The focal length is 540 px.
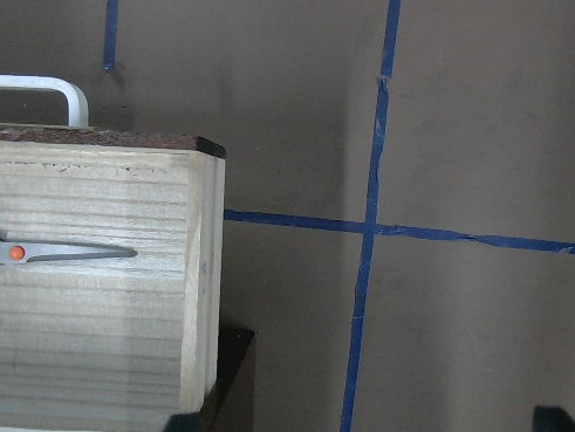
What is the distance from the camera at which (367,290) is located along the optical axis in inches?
19.65

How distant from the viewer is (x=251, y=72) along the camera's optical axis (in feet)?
1.586

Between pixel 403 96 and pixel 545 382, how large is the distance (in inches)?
11.70

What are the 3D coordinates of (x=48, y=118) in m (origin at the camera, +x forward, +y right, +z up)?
(0.506, -0.214, 0.087)

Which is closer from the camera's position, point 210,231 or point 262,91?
point 210,231

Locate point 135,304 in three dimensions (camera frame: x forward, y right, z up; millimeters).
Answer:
(393, -108, -63)

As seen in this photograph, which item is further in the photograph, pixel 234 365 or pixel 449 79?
pixel 449 79

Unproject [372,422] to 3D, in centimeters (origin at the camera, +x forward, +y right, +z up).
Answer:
(51.5, 8.2, -19.8)

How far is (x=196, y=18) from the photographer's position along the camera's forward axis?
0.482 meters

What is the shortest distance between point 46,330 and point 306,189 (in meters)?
0.236

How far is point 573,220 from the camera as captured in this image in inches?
18.65

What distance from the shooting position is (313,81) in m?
0.479

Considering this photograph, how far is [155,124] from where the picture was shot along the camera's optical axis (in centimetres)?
49.8

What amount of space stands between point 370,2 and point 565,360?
36.9 cm

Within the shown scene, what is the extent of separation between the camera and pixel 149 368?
395mm

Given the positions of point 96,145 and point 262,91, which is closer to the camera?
point 96,145

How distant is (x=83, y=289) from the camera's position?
397 mm

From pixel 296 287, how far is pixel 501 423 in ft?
0.772

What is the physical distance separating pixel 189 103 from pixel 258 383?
0.268m

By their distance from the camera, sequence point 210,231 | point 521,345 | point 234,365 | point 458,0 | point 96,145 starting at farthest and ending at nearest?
point 521,345 → point 458,0 → point 234,365 → point 210,231 → point 96,145

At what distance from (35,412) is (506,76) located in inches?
18.13

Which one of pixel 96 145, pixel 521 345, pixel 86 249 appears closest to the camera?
pixel 96 145

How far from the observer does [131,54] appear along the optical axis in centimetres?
49.1
